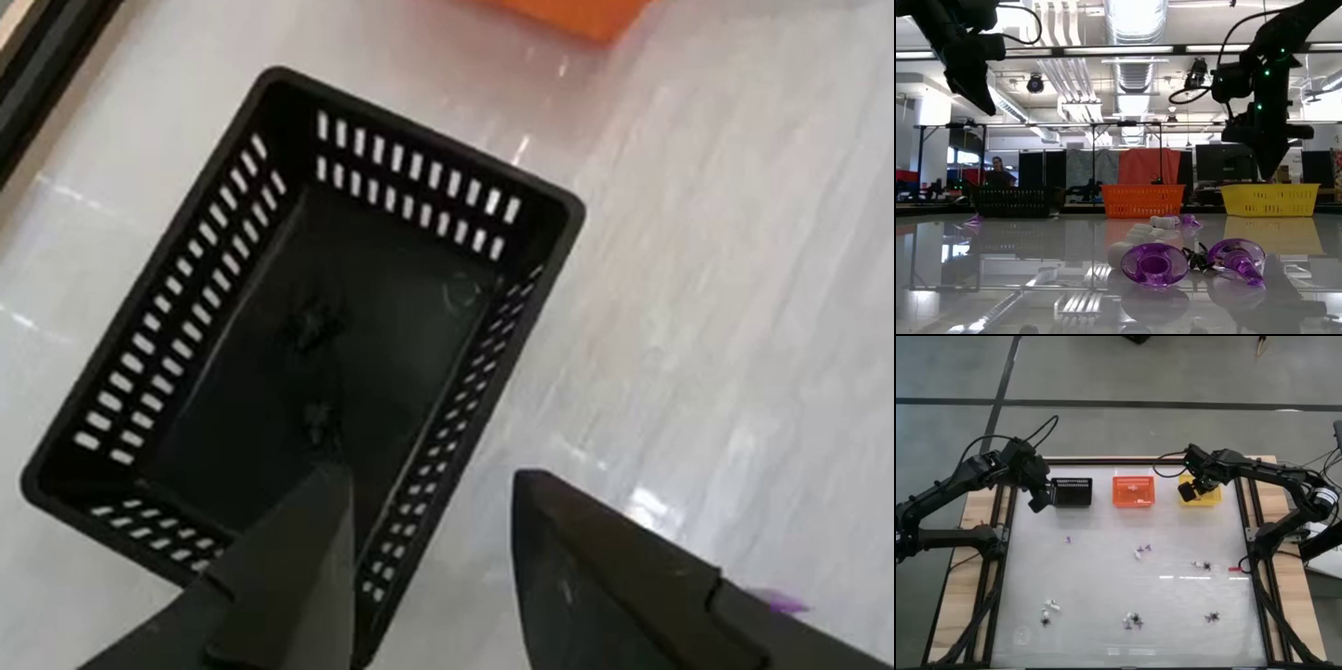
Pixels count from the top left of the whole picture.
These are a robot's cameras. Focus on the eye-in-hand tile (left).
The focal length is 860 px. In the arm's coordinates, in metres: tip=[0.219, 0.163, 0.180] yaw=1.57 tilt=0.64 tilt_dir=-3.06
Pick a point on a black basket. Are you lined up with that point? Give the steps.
Black basket: pixel (196, 311)
Going straight down, the gripper lands at: (425, 562)
Offset right in the picture ≈ -0.075 m
Offset up in the picture ≈ 0.085 m
Picture right, in the arm's axes = (cos(yaw), sin(yaw)) = (cos(1.57), sin(1.57)) = (0.001, 1.000)
Picture up, in the arm's axes = (-sin(yaw), cos(yaw)) = (-1.000, 0.001)
Move = offset right × picture right + offset up × picture up = -0.075 × (0.001, 1.000) + 0.085 × (-1.000, 0.001) = (-0.085, -0.075) m
Target = tip + move = (0.219, 0.163) + (-0.085, -0.075) = (0.134, 0.088) m
Distance to move = √((-0.085)² + (-0.075)²) = 0.113 m
Lined up (within 0.02 m)? 0.113 ≥ 0.02, so no
